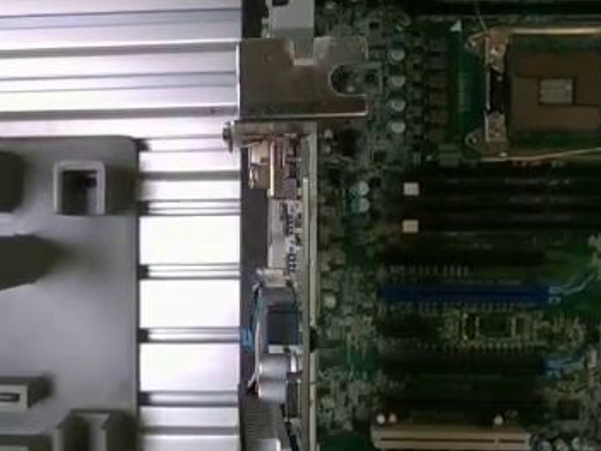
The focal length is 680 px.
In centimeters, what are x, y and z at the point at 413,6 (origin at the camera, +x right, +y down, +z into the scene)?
(6.4, -12.5, 39.4)

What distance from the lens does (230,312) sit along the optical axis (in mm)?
404

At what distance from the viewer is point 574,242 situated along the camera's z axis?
1.318ft

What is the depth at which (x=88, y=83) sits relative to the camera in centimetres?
40.0

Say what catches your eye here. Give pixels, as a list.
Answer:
- gpu (281, 270)

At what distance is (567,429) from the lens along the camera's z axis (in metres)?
0.400

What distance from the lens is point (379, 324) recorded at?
0.397 meters

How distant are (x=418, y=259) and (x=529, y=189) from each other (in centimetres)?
7.4

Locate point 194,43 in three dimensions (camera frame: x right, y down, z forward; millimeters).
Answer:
(-65, -110, 403)

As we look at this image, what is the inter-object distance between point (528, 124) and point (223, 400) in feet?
0.782

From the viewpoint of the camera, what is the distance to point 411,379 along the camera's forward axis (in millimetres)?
396

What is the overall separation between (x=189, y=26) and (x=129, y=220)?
0.123 m

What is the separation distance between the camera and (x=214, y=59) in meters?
0.404

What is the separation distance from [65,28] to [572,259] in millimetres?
329

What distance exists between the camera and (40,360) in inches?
15.42
